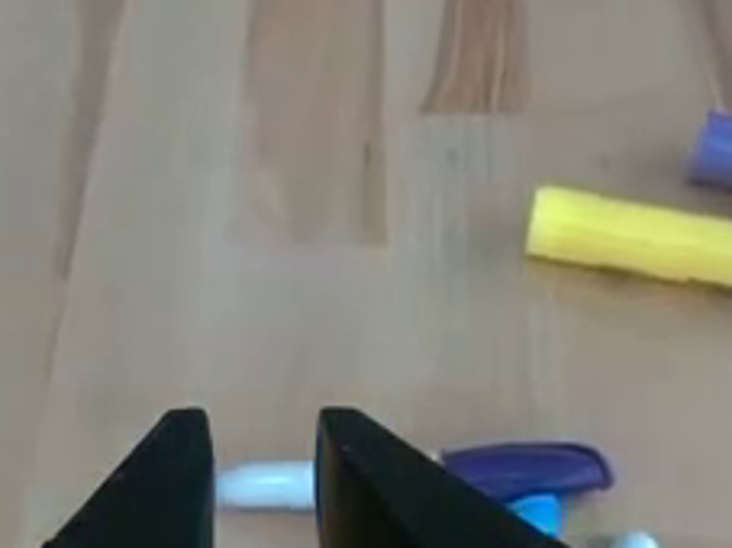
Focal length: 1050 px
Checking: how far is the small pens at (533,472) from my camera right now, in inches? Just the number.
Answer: 9.6
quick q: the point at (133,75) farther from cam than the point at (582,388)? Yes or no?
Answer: Yes.
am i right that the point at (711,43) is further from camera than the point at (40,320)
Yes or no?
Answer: Yes.
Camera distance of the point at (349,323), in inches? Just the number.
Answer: 10.9
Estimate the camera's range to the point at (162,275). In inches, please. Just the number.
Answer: 11.2
